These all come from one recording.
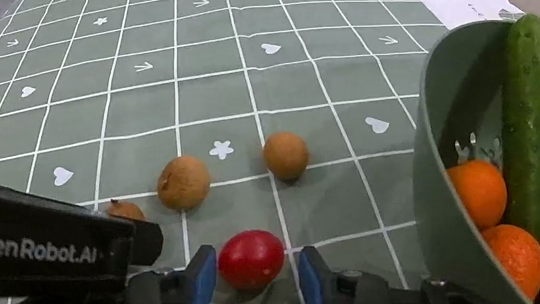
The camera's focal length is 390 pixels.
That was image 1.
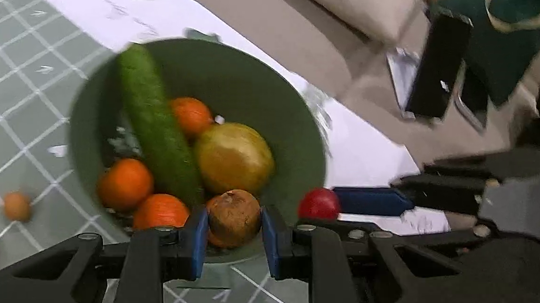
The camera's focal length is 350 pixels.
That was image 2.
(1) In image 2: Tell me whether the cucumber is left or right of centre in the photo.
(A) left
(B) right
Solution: A
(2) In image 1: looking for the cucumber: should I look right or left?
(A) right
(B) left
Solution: A
